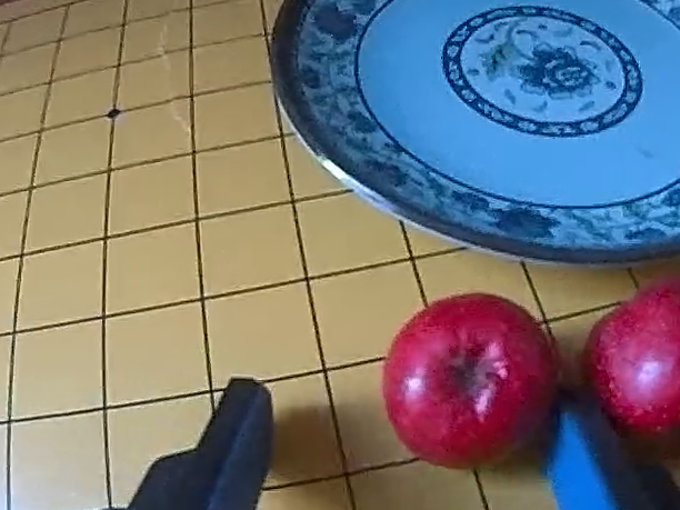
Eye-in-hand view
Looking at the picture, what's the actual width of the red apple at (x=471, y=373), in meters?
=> 0.030 m
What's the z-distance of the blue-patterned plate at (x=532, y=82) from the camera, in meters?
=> 0.180 m
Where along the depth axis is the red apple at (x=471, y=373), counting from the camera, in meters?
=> 0.106 m
